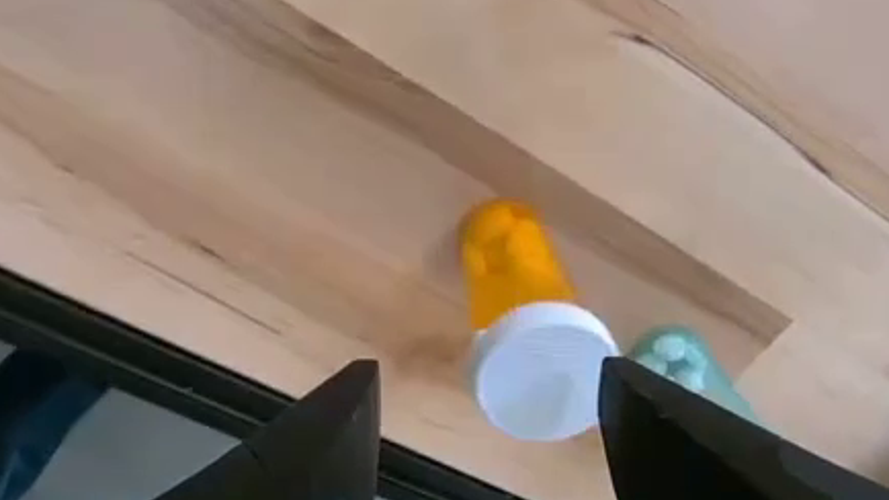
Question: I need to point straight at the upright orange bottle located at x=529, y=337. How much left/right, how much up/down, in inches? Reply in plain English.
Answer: Needs 0.2 inches to the right and 0.2 inches up to point at the upright orange bottle located at x=529, y=337.

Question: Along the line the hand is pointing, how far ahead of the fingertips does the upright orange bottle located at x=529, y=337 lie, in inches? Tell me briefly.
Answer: Roughly 0.3 inches.

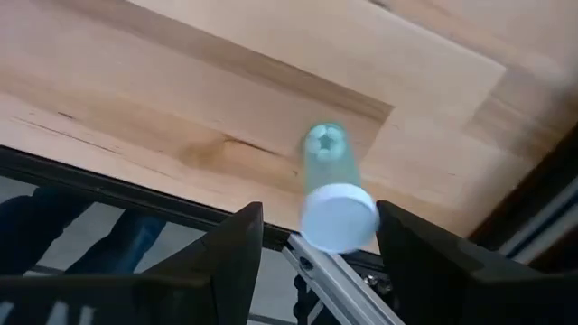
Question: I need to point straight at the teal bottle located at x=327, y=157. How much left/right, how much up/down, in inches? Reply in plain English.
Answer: Needs 0.1 inches to the right and 0.5 inches up to point at the teal bottle located at x=327, y=157.

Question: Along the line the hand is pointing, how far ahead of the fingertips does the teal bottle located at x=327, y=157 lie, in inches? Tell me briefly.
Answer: Roughly 1.0 inches.

